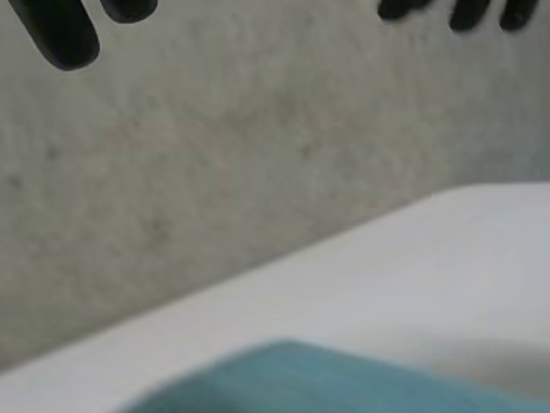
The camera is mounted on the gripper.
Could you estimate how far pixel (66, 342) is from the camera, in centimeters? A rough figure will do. approx. 61cm
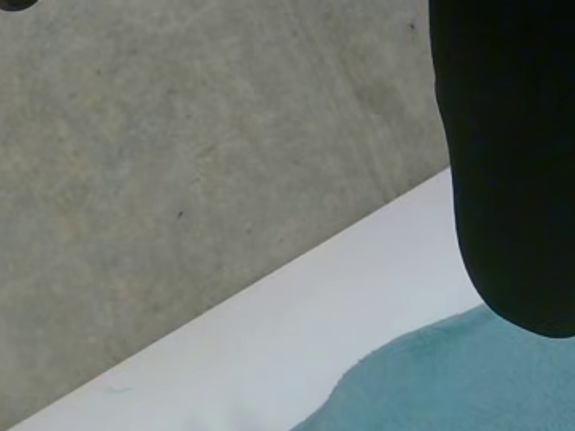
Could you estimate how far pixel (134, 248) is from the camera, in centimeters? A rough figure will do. approx. 61cm
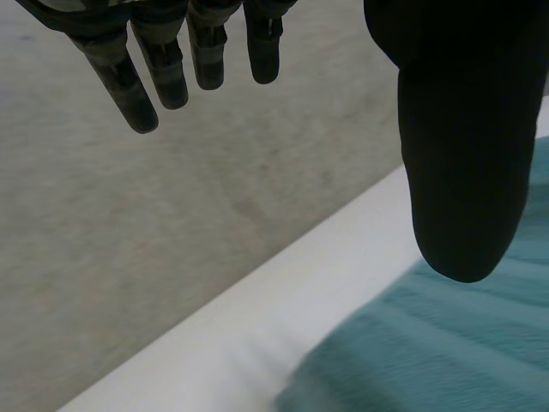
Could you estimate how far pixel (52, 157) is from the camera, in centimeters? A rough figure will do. approx. 49cm
